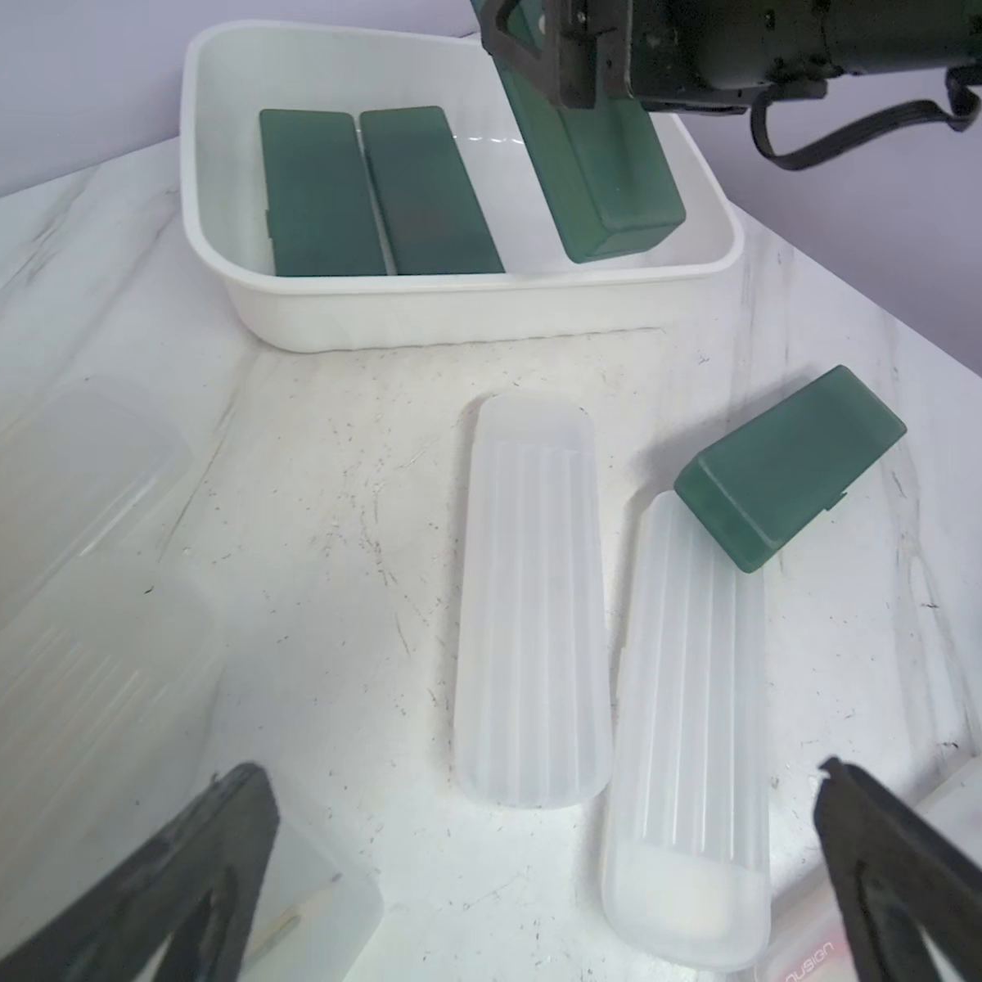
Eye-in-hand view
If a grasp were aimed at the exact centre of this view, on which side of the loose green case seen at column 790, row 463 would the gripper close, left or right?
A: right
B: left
B

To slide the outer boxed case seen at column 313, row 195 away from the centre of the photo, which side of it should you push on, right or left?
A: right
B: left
A

